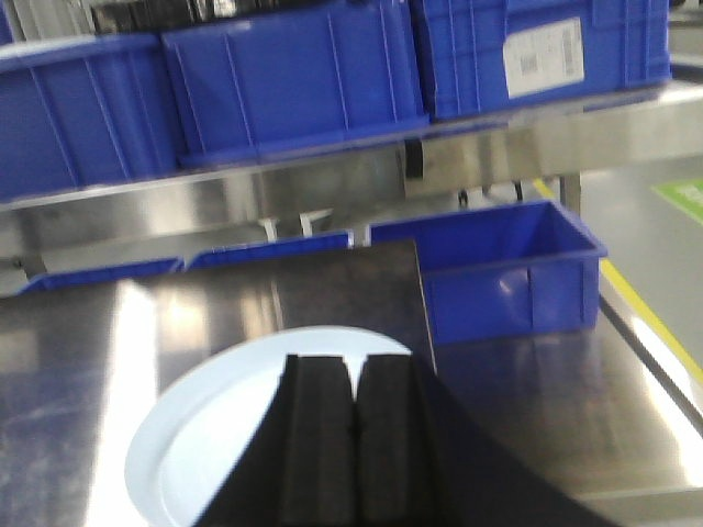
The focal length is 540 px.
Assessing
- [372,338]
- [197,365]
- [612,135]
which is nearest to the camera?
[372,338]

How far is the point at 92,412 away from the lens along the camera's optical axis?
0.397 metres

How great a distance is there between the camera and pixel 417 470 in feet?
0.276

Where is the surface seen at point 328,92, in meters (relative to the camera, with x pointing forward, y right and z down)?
(0.690, -0.029, -0.191)

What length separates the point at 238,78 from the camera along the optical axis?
691mm

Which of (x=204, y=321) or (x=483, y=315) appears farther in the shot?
(x=483, y=315)

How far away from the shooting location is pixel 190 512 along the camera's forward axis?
29.0 centimetres

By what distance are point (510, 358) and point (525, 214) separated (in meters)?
0.384

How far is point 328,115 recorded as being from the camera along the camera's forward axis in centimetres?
70.0

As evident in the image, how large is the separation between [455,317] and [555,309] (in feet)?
0.697

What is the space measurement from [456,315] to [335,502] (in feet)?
3.779

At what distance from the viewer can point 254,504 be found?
0.075m

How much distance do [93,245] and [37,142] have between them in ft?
0.445

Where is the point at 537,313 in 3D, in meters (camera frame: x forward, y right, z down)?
(1.189, 0.401, 0.150)

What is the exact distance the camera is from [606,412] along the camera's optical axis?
931 millimetres

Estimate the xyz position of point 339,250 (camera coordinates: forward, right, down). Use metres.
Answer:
(0.623, -0.014, 0.007)

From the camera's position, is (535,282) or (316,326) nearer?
(316,326)

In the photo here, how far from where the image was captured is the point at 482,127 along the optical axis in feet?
1.994

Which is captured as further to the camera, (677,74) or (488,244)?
(488,244)

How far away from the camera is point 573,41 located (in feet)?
2.122

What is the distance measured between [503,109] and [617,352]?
649 millimetres

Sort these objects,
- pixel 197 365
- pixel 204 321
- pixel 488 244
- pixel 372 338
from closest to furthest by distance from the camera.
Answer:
pixel 372 338 → pixel 197 365 → pixel 204 321 → pixel 488 244

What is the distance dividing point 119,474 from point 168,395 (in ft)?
0.229
